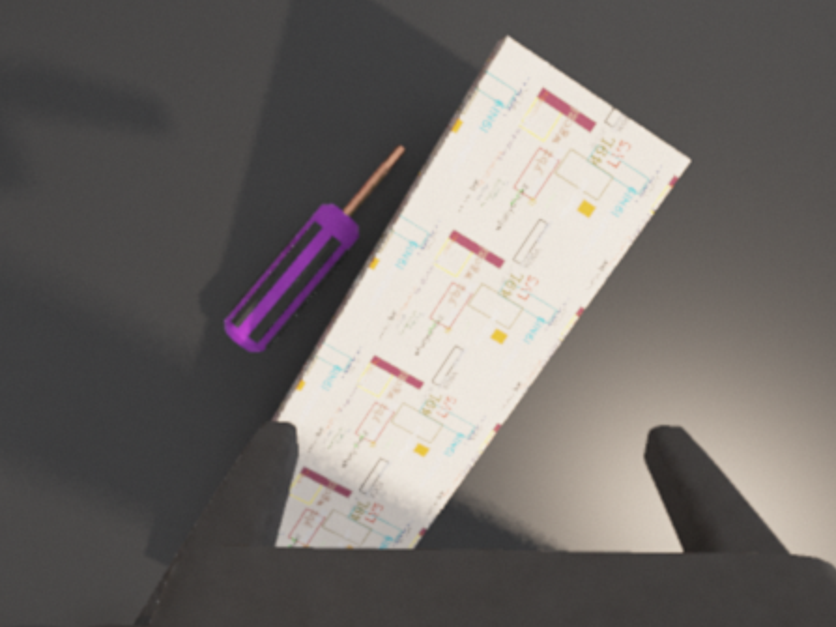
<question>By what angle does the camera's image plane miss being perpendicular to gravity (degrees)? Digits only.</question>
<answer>10</answer>
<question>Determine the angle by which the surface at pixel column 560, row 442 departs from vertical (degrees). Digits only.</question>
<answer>90</answer>
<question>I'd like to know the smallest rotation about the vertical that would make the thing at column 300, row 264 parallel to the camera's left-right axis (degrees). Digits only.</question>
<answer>50</answer>
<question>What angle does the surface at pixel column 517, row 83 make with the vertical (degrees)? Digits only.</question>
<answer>75</answer>
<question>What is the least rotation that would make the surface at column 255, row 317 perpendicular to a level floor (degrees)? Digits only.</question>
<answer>82</answer>
